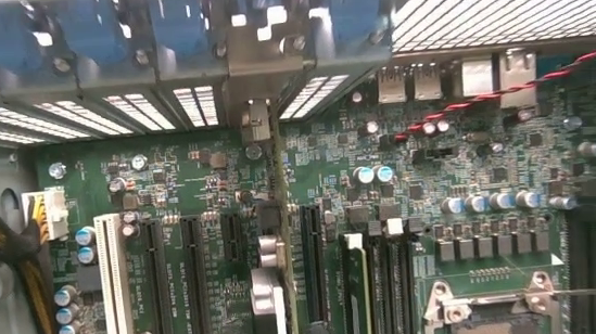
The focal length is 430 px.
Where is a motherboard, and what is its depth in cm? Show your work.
Position in the image: (414, 236)
Opposite edges: (54, 281), (568, 242)
Span in pixels = sqrt((568 - 54)^2 + (281 - 242)^2) = 515 px
Real span ≈ 27.6 cm
Depth = focal length * real span / span in pixels = 430 * 27.6 / 515 = 23.0 cm
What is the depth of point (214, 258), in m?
0.223
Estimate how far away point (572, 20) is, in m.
0.161
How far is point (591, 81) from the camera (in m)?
0.212
